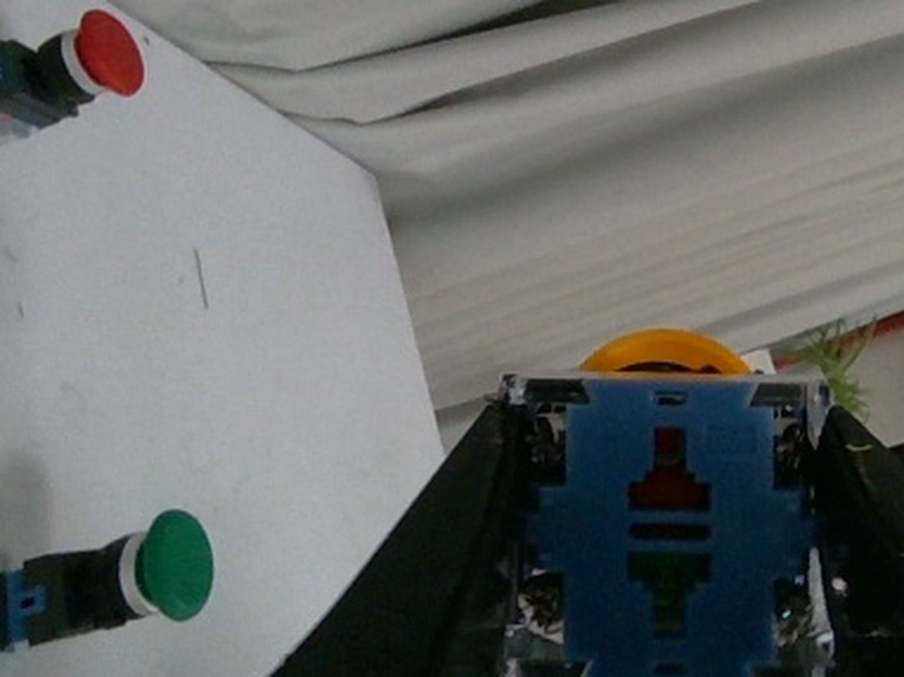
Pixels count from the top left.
L/R of the red-capped button seen at (110, 53) w.r.t. gripper	Left.
wrist-cam fingertip alignment to the green button seen at (173, 569)	15 centimeters to the left and 21 centimeters down.
fingertip approach offset of the red-capped button seen at (110, 53)	31 centimeters.
the green button seen at (173, 569) depth from viewpoint	33 centimeters.
